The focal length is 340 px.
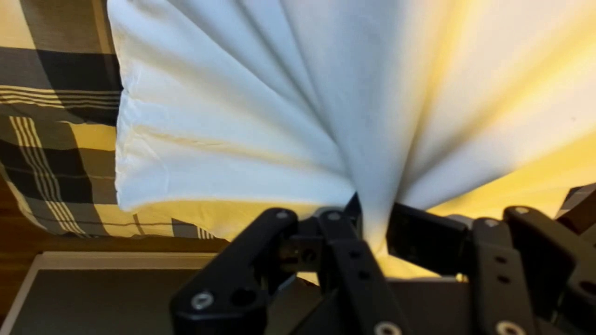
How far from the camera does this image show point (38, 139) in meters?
0.64

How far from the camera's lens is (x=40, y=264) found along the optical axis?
1.88 meters

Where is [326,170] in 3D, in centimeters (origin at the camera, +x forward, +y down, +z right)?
(13.9, 0.1, 1.1)

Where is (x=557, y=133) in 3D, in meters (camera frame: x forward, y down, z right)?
(0.119, -0.012, 0.089)

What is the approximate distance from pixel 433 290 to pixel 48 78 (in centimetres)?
51.5

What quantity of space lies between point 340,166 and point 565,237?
75 millimetres

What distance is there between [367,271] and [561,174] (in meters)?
0.09

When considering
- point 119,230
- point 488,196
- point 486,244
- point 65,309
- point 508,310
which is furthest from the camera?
point 65,309

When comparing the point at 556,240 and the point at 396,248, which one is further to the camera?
the point at 396,248

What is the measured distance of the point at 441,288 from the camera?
0.305 ft

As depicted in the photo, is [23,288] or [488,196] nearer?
[488,196]

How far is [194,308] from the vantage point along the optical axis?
0.08 meters

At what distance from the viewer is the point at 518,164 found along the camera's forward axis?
121 millimetres

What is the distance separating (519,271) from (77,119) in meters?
0.59

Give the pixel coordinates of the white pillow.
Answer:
(223,139)

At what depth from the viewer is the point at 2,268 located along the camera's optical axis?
6.450ft

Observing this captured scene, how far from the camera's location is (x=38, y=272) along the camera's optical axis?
6.100ft

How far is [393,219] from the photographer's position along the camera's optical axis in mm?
131
